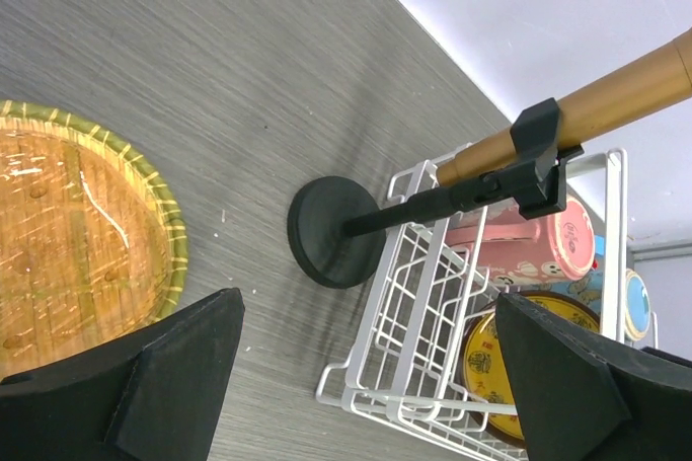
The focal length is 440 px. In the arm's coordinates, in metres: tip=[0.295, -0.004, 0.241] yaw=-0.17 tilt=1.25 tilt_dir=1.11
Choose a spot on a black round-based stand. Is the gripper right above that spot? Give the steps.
Black round-based stand: pixel (335, 238)
Going straight down, the gripper lands at: (163, 332)
Error right in the image ≈ 0.135 m
Error up in the image ≈ 0.092 m
Image right, in the arm's axes = (cos(yaw), sin(yaw)) = (cos(-0.17), sin(-0.17)) = (0.986, -0.169)
Image up, in the arm's axes = (-sin(yaw), cos(yaw)) = (0.169, 0.986)
Move = error right * image right + error up * image up = 0.135 * (0.986, -0.169) + 0.092 * (0.169, 0.986) = (0.149, 0.068) m
Target = tip + move = (0.295, -0.004) + (0.149, 0.068) = (0.444, 0.064) m
Length of the move = sqrt(0.149^2 + 0.068^2) = 0.164 m
Lined up (within 0.02 m)? 0.164 >= 0.02, so no
